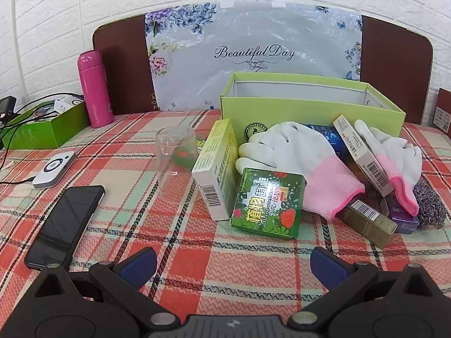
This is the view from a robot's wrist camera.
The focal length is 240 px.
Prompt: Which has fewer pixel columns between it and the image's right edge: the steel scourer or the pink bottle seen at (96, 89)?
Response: the steel scourer

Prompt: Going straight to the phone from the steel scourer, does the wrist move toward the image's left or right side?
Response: left

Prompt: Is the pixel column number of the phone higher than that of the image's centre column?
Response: no

